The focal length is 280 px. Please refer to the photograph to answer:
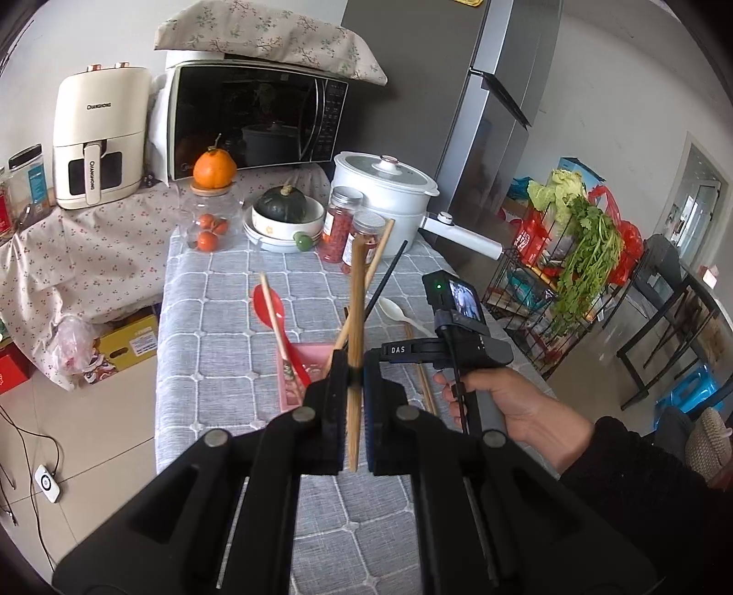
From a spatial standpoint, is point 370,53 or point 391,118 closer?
point 370,53

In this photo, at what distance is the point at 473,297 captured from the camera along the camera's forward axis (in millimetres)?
312

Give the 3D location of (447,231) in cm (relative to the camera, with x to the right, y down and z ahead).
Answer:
(20.9, -12.8, 60.1)

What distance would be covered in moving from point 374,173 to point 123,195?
1.780 feet

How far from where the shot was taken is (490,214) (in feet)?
4.073

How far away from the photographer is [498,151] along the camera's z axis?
0.829m

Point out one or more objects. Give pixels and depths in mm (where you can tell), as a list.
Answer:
- desk (220, 293): 421 mm
- white pot (385, 182): 497 mm
- red spoon (278, 311)
- black chopstick (386, 278)
- wooden chopstick (355, 320)
- dark green pumpkin (281, 203): 513 mm

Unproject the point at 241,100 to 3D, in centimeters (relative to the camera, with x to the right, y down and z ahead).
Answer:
(-23.3, -38.8, 45.4)

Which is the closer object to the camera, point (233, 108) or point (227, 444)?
point (227, 444)

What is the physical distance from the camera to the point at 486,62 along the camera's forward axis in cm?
49.4

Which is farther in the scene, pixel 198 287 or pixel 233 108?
pixel 233 108

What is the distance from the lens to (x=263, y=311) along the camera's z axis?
25.6 cm

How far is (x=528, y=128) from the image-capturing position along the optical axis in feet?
3.350

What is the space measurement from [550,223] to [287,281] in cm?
56.5

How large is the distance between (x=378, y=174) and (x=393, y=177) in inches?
1.37

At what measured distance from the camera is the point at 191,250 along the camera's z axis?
0.484 m

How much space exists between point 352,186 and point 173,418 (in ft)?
1.597

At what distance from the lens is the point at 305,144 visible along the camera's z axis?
65.4cm
